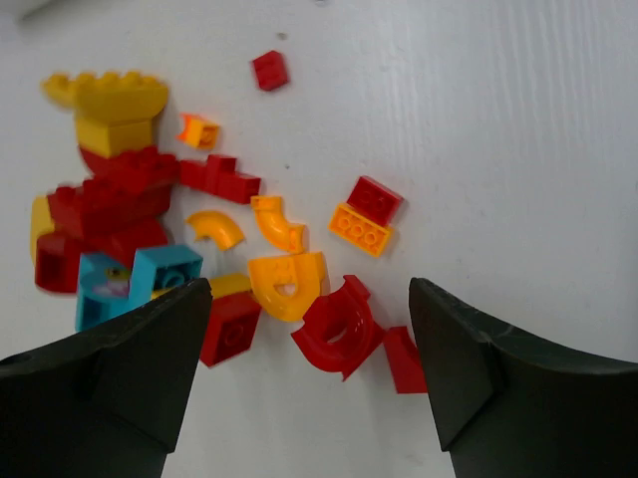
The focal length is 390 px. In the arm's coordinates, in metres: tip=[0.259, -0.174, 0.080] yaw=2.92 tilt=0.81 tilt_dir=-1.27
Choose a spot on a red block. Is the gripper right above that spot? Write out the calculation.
Red block: pixel (376, 197)
Where the gripper would land: (366, 252)
Offset right in the picture: about 0.004 m
Offset up in the picture: about 0.029 m
Picture right, in the arm's axes = (cos(yaw), sin(yaw)) = (cos(2.92), sin(2.92)) = (-0.976, 0.220)
Picture up, in the arm's axes = (-sin(yaw), cos(yaw)) = (-0.220, -0.976)
Move = offset right * picture right + offset up * picture up = 0.004 * (-0.976, 0.220) + 0.029 * (-0.220, -0.976) = (-0.010, -0.027) m
Target = tip + move = (0.259, -0.174) + (-0.010, -0.027) = (0.249, -0.201) m
Length of the move = sqrt((-0.010)^2 + (-0.027)^2) = 0.029 m
Lined up (within 0.02 m)? 0.029 >= 0.02, so no
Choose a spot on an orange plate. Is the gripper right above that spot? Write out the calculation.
Orange plate: pixel (359, 227)
Where the gripper would land: (366, 252)
Offset right in the picture: about -0.005 m
Offset up in the picture: about 0.013 m
Picture right, in the arm's axes = (cos(yaw), sin(yaw)) = (cos(2.92), sin(2.92)) = (-0.976, 0.220)
Picture up, in the arm's axes = (-sin(yaw), cos(yaw)) = (-0.220, -0.976)
Move = offset right * picture right + offset up * picture up = -0.005 * (-0.976, 0.220) + 0.013 * (-0.220, -0.976) = (0.002, -0.014) m
Target = tip + move = (0.259, -0.174) + (0.002, -0.014) = (0.261, -0.188) m
Length of the move = sqrt(0.002^2 + (-0.014)^2) = 0.014 m
Lined up (within 0.02 m)? 0.014 < 0.02, so yes
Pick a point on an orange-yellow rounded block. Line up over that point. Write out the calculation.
Orange-yellow rounded block: pixel (290, 284)
Where the gripper would land: (366, 252)
Offset right in the picture: about -0.053 m
Offset up in the picture: about -0.026 m
Picture right, in the arm's axes = (cos(yaw), sin(yaw)) = (cos(2.92), sin(2.92)) = (-0.976, 0.220)
Picture up, in the arm's axes = (-sin(yaw), cos(yaw)) = (-0.220, -0.976)
Move = offset right * picture right + offset up * picture up = -0.053 * (-0.976, 0.220) + (-0.026) * (-0.220, -0.976) = (0.057, 0.014) m
Target = tip + move = (0.259, -0.174) + (0.057, 0.014) = (0.316, -0.160) m
Length of the move = sqrt(0.057^2 + 0.014^2) = 0.059 m
Lined up before moving (within 0.02 m)? 0.059 >= 0.02, so no
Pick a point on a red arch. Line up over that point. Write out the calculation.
Red arch: pixel (339, 323)
Where the gripper would land: (366, 252)
Offset right in the picture: about -0.013 m
Offset up in the picture: about -0.039 m
Picture right, in the arm's axes = (cos(yaw), sin(yaw)) = (cos(2.92), sin(2.92)) = (-0.976, 0.220)
Picture up, in the arm's axes = (-sin(yaw), cos(yaw)) = (-0.220, -0.976)
Move = offset right * picture right + offset up * picture up = -0.013 * (-0.976, 0.220) + (-0.039) * (-0.220, -0.976) = (0.021, 0.035) m
Target = tip + move = (0.259, -0.174) + (0.021, 0.035) = (0.280, -0.139) m
Length of the move = sqrt(0.021^2 + 0.035^2) = 0.041 m
Lined up before moving (within 0.02 m)? 0.041 >= 0.02, so no
